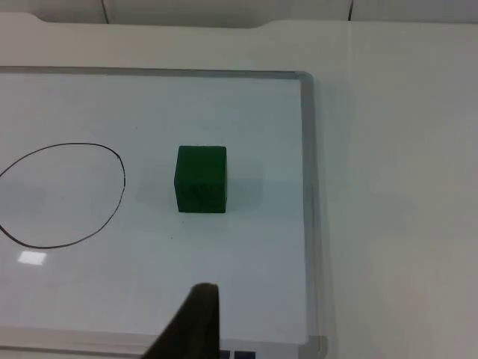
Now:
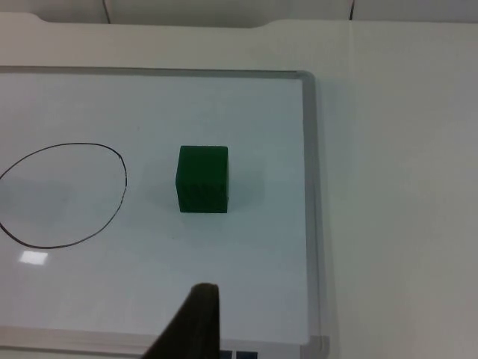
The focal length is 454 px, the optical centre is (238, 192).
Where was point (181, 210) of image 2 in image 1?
[180, 210]
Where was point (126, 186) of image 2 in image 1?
[124, 186]
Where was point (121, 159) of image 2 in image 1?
[119, 159]
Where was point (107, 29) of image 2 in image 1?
[106, 29]
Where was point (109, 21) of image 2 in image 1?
[107, 21]
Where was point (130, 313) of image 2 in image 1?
[128, 313]
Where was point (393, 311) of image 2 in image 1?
[391, 311]
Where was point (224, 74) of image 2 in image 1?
[223, 74]
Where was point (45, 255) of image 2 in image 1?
[44, 255]
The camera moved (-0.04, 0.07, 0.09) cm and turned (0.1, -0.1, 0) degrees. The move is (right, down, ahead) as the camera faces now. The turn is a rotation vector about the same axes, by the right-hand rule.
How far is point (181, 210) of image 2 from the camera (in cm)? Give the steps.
Same point in image 1: (180, 210)
Lens distortion: small
Corrected for the turn = (180, 210) rotated by (-0.1, 0.1, 0) degrees = (181, 211)
Parallax in y = 211 - 210 = 1 px, too small to triangulate
Depth ≈ 47.2 cm
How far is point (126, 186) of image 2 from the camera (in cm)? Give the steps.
Same point in image 1: (124, 186)
Lens distortion: small
Corrected for the turn = (124, 186) rotated by (-0.1, 0.1, 0) degrees = (125, 187)
Parallax in x = 125 - 126 = -1 px, too small to triangulate
Depth ≈ 50.2 cm
